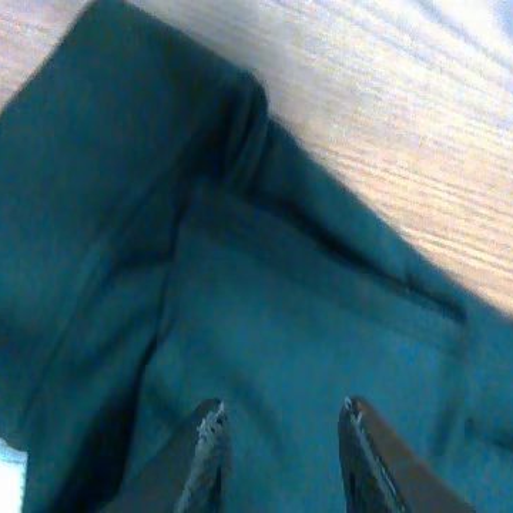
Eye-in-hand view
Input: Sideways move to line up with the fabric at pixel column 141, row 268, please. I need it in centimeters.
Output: For the fabric at pixel column 141, row 268: 6.1 cm to the left.
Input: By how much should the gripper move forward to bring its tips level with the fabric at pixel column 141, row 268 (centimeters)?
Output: Approx. 10.4 cm.
